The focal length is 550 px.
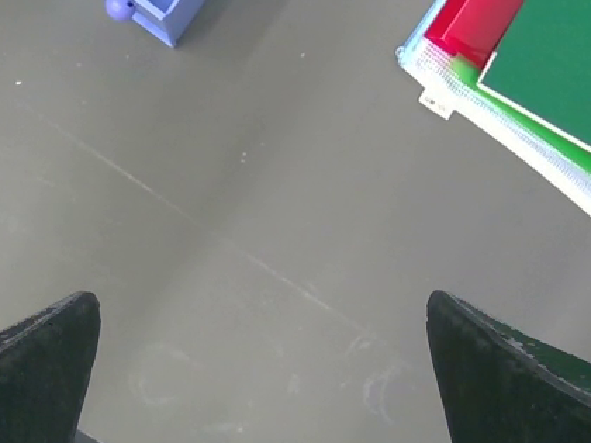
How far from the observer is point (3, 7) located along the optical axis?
1.257 feet

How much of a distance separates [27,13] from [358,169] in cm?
26.3

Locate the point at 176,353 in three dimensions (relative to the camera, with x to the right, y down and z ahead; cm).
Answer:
(-8.9, 9.9, 40.9)

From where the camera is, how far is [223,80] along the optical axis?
0.40 meters

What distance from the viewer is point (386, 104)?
1.353 ft

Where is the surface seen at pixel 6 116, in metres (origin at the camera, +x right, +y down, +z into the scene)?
(-0.208, -0.076, 0.387)

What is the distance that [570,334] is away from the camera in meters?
0.43

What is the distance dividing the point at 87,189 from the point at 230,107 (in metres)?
0.12

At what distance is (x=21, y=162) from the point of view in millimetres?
390

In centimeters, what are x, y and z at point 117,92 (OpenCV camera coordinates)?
(-12.9, -9.3, 39.4)

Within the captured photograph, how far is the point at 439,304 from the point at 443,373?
0.02 m

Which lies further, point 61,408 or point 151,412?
point 151,412

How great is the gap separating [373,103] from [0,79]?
270 millimetres

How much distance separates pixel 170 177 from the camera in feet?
1.32

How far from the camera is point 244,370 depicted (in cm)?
41.4

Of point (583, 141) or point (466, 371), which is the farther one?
point (583, 141)

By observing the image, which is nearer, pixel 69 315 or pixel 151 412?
pixel 69 315

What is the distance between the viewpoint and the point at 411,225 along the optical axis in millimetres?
419

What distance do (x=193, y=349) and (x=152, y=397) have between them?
0.05 metres

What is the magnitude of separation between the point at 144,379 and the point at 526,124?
342 mm

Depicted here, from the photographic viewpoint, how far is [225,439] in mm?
416
